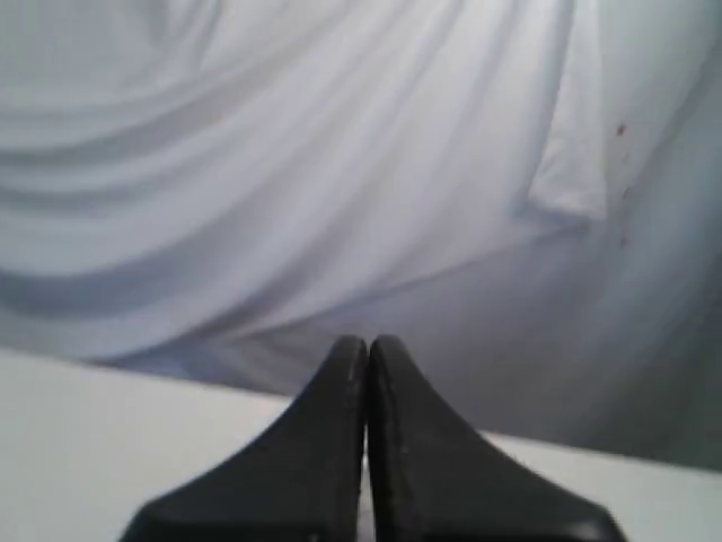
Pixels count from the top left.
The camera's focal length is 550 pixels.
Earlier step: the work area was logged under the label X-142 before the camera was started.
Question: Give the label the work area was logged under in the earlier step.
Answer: X-142

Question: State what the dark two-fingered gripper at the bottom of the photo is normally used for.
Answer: It is normally used for grasping and holding objects so they can be moved.

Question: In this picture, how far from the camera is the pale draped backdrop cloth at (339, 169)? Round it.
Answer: 127 cm

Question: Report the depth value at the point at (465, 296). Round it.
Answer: 131 cm

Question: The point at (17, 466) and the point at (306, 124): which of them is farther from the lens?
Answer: The point at (306, 124)

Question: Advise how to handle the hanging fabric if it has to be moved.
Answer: Pinch an edge and pull gently.

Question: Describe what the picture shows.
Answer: A dark gripper points toward a pale, mostly bare surface, with loosely draped whitish fabric hanging behind it in a blurry view.

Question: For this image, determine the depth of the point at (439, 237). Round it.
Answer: 127 cm

